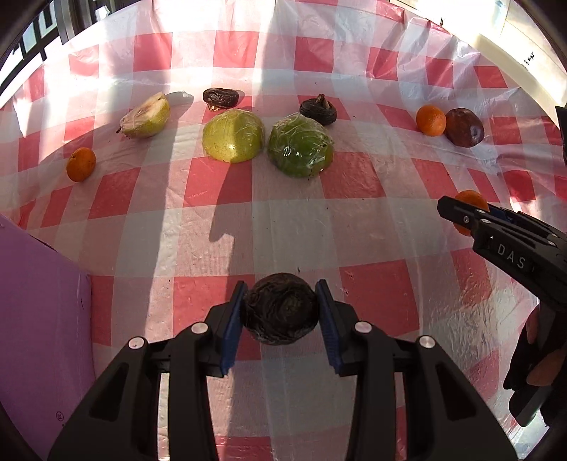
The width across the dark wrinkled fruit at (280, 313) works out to 3.6 cm.
